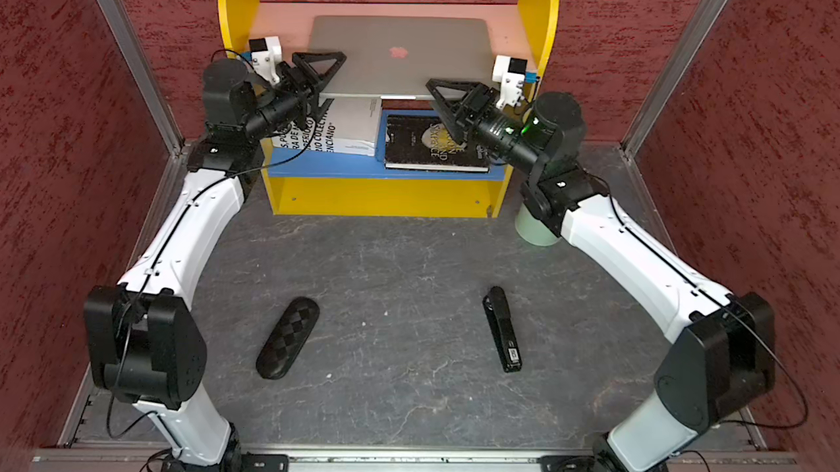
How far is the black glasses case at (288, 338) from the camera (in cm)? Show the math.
Physical size: about 16.5 cm
Edges: (264, 378), (312, 297)
Size in the image = sqrt((312 - 264)^2 + (378 - 297)^2) = 94 px
Focal length: about 480 px
Depth = focal length * physical size / size in the image = 480 * 16.5 / 94 = 84.3 cm
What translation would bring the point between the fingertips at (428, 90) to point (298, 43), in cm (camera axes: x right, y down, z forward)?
-21.2, -10.1, 9.7
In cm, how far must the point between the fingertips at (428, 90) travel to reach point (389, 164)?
28.3
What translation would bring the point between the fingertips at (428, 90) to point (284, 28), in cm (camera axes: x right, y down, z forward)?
-24.2, -13.5, 12.7
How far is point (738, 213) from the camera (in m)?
0.900
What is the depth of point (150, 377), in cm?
47.2
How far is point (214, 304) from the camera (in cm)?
95.5
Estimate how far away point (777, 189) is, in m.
0.815
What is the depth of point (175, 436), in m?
0.567
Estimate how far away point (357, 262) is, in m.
1.015
